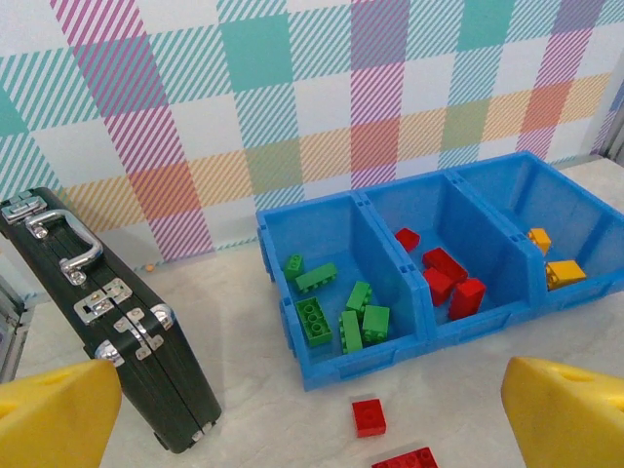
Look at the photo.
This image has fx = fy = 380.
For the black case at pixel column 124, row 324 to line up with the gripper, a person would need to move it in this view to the right.
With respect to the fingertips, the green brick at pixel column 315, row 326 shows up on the right side of the frame.
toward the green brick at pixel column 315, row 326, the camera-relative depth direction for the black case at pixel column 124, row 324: farther
